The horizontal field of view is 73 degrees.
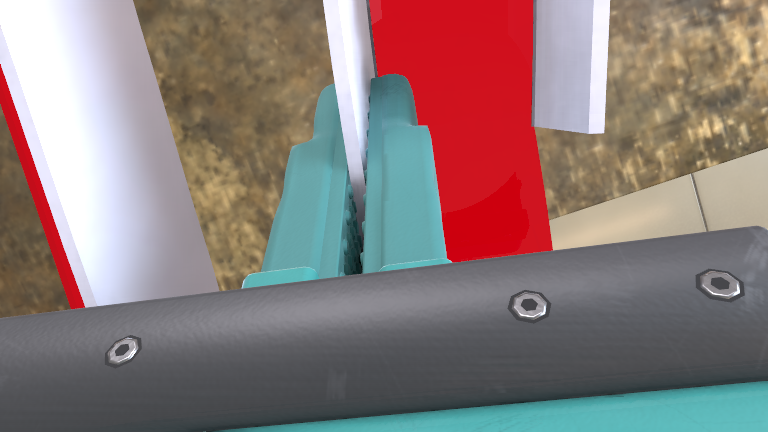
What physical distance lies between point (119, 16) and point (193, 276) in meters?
0.08

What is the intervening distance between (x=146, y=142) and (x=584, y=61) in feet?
0.41

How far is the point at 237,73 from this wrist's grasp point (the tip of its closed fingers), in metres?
0.12

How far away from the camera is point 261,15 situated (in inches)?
9.30

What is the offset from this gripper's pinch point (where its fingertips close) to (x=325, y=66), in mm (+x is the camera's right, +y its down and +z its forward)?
(-23, -38, 89)

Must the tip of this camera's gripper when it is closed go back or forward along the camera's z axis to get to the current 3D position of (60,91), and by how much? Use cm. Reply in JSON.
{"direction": "back", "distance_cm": 2.4}

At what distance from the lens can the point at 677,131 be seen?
23.2cm

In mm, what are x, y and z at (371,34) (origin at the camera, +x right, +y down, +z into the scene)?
(-4, -55, 159)

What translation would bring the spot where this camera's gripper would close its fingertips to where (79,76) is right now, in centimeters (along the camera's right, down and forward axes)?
(-7.4, -0.5, -1.6)

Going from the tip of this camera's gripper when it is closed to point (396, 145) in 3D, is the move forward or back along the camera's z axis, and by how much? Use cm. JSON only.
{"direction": "back", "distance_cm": 3.7}

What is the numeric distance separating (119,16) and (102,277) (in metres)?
0.08

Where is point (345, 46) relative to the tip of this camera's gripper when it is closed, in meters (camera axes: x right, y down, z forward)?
(-0.004, -0.005, -0.042)

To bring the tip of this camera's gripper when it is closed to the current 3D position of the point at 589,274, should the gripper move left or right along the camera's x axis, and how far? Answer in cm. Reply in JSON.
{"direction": "right", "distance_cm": 2.8}

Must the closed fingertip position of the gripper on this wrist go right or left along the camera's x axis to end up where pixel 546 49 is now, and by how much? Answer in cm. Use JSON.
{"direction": "right", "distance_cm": 4.8}

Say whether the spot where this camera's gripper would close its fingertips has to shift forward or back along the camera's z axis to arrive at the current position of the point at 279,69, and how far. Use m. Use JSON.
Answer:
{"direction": "forward", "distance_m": 0.091}

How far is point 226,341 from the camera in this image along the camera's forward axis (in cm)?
6.4

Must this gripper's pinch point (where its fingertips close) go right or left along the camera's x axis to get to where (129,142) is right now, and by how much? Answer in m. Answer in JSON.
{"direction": "left", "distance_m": 0.069}

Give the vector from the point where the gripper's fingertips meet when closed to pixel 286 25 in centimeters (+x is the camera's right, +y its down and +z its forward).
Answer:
(-4.0, -5.6, 8.7)

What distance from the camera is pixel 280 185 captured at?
0.822ft

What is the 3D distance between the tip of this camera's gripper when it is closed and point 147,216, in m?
0.07
